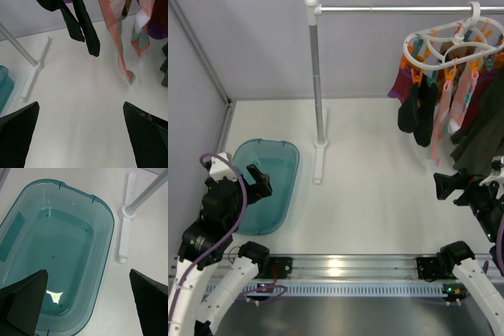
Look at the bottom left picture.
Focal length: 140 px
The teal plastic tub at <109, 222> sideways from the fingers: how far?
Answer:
Roughly 5.9 centimeters to the right.
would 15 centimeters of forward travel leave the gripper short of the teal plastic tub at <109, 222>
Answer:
Yes.
